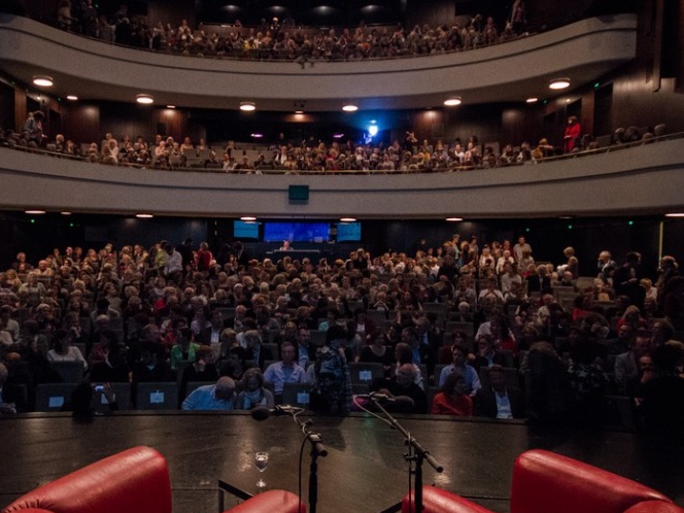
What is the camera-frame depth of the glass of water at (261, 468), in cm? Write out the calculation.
Edges: (261, 451), (261, 489)
Actual span across the view ≈ 18.8 cm
Span in pixels = 489 - 451 = 38 px
Focal length ≈ 610 px
Depth = focal length · actual span / span in pixels = 610 · 18.8 / 38 = 301.8 cm
